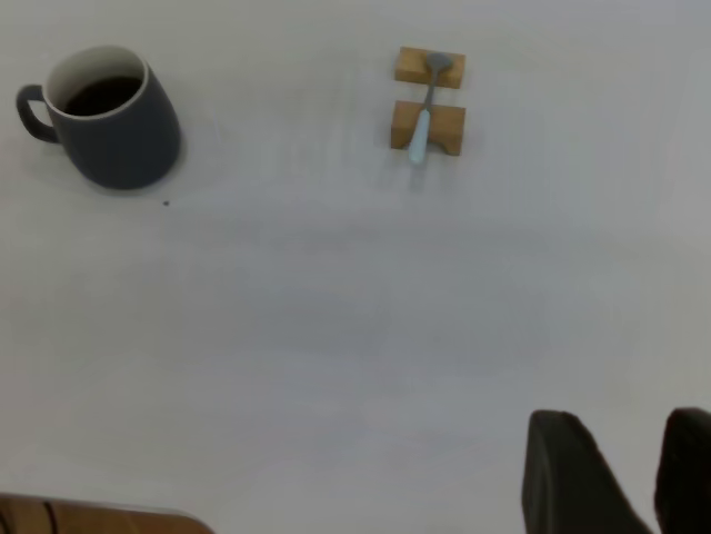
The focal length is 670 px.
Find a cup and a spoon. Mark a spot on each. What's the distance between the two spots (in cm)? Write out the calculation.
Cup: at (118, 129), depth ≈ 51.3 cm
Spoon: at (421, 134), depth ≈ 56.0 cm
Difference across the image ≈ 23.4 cm
Depth difference = 56.0 - 51.3 = 4.7 cm
Distance = sqrt(difference across the image^2 + depth difference^2) = sqrt(23.4^2 + 4.7^2) = 23.9 cm
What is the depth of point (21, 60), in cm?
63.9
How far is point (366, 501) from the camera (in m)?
0.447
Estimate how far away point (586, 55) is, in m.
0.634
